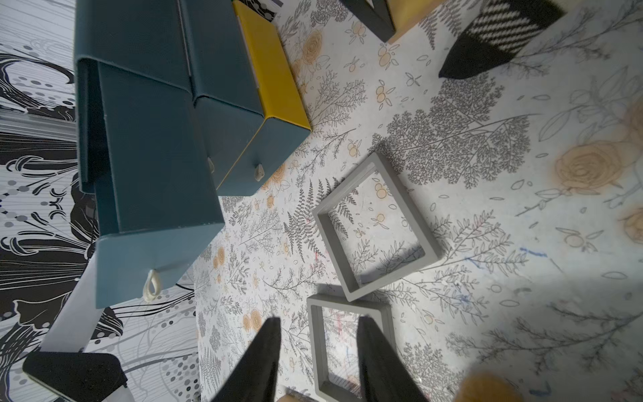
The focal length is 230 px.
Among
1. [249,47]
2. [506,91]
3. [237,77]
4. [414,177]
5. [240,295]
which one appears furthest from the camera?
[240,295]

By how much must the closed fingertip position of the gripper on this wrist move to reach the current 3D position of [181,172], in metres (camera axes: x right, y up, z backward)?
(-0.100, 0.070, -0.068)

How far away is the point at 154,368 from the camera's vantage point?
62.6 centimetres

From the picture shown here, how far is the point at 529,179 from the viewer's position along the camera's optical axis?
0.159m

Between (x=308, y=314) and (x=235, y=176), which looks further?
(x=235, y=176)

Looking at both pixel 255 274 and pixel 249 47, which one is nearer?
pixel 249 47

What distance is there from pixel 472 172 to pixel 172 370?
0.868 metres

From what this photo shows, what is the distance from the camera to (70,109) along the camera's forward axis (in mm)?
545

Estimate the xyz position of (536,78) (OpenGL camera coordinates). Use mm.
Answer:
(153, 80, -157)

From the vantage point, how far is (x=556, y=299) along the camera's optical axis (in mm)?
150

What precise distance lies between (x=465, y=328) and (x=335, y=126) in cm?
23.4

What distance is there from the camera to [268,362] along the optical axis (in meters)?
0.075

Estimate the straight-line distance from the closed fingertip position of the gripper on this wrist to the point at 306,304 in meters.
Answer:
0.211

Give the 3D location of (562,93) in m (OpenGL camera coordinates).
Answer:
(0.162, 0.066, -0.148)

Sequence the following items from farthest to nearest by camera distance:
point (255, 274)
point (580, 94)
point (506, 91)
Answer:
point (255, 274), point (506, 91), point (580, 94)

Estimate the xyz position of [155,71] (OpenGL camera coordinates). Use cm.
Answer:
(-13.3, 9.8, -18.3)

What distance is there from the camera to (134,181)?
140 mm

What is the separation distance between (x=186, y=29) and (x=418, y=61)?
236mm

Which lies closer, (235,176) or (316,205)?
(316,205)

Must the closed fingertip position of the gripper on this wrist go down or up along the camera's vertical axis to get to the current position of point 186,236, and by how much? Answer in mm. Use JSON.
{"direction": "up", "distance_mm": 27}

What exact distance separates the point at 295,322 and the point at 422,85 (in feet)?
1.074

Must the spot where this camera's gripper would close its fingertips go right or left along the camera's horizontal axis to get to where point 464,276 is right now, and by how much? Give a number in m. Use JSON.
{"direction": "right", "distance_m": 0.121}

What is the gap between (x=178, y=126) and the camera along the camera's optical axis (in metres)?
0.179

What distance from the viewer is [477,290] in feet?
0.591

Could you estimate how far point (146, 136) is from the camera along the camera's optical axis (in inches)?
6.21

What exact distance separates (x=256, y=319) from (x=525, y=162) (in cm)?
43.6

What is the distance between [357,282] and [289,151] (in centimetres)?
19.3
